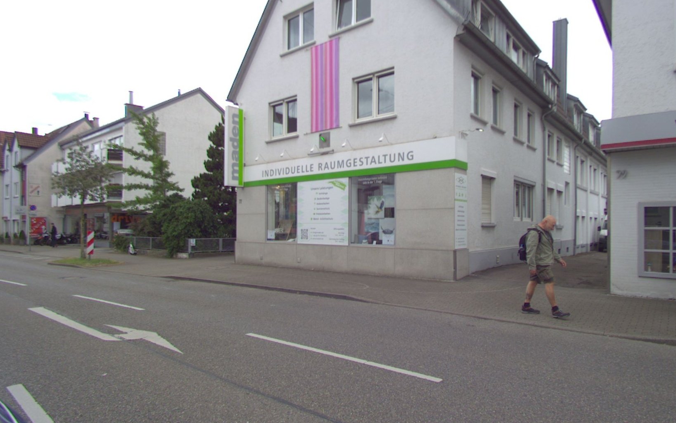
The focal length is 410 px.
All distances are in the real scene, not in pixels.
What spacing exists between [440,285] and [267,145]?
29.0 ft

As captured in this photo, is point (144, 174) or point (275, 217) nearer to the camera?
point (275, 217)

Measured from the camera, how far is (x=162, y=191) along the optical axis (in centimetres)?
2772

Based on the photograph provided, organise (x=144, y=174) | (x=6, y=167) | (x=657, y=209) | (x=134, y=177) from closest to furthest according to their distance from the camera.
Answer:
(x=657, y=209) → (x=144, y=174) → (x=134, y=177) → (x=6, y=167)

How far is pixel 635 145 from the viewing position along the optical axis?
8068 mm

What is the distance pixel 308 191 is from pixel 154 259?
10440 mm

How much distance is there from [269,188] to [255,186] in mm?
670

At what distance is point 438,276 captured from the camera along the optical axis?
11.1 m

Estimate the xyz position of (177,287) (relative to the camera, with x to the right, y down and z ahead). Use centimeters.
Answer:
(-443, 205, 1140)

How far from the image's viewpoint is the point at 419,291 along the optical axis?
32.3ft

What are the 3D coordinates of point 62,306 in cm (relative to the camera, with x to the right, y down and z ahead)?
(-538, 181, 809)

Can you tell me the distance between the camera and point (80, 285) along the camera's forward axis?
38.6ft

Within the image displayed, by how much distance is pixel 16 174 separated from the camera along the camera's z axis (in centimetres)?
4094

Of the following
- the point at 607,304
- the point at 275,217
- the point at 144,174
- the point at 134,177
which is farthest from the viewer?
the point at 134,177

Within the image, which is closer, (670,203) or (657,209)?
(670,203)

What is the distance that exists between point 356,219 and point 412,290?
4118 mm

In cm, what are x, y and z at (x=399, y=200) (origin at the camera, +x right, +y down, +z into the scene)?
(180, -31, 1208)

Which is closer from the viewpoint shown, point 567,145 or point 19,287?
point 19,287

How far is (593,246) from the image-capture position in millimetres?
27477

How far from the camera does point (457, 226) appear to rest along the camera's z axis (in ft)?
36.0

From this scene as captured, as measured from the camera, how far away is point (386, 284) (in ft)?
35.2

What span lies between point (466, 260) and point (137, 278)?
10486 millimetres

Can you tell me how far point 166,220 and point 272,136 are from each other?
8434 millimetres
